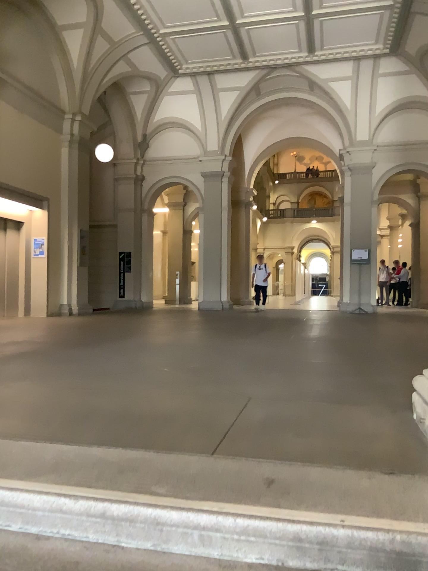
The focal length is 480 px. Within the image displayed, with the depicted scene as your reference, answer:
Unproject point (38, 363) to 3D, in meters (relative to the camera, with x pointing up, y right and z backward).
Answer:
(-0.71, -1.48, -4.01)

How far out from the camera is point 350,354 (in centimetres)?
445

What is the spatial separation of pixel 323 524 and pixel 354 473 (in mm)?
386

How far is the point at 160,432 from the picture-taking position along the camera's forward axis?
2.10 meters

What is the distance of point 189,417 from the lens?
92.7 inches

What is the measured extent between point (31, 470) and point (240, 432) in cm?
89

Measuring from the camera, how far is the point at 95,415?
2383 mm

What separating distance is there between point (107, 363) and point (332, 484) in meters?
2.76

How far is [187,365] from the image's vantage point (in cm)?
392

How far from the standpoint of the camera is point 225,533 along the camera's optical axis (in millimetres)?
1395

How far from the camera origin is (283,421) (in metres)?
2.31

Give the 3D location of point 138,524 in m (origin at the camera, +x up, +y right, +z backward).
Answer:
(-0.75, -0.23, -1.47)

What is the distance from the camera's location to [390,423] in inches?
89.1

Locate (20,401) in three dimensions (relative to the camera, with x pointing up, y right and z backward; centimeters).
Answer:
(-68, -108, -267)

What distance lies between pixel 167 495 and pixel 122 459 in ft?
1.15

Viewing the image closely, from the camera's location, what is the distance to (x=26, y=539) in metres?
1.48

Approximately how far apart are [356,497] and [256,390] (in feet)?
4.94
